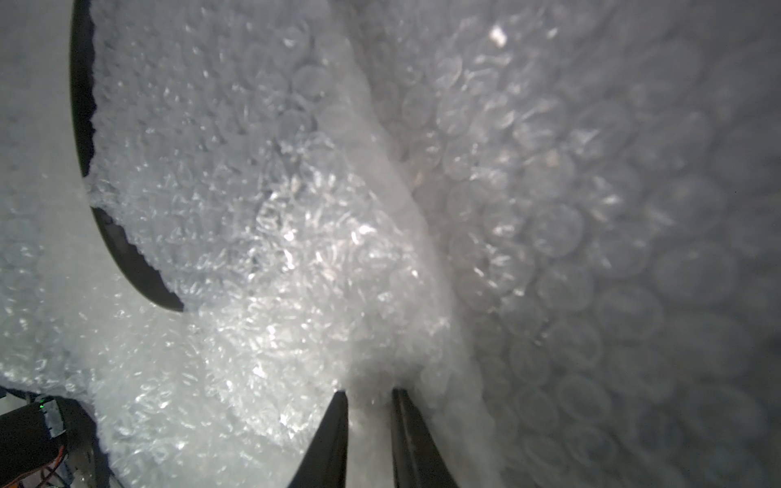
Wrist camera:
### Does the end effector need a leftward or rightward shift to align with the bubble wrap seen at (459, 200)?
right

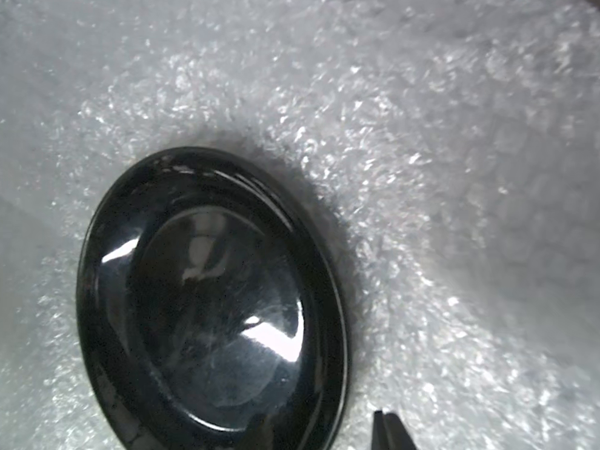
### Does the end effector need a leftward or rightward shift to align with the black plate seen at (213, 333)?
left

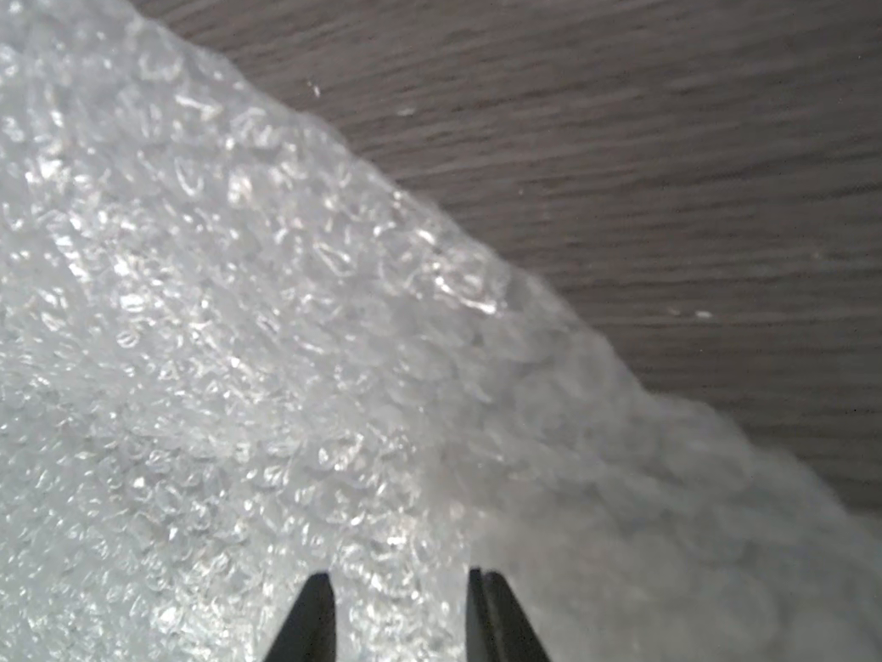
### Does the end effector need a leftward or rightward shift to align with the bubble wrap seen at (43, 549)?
left

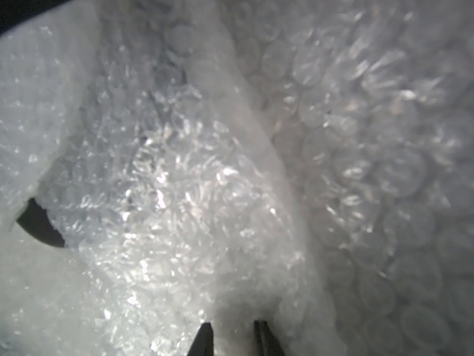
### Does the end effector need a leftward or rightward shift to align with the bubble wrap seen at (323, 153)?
right

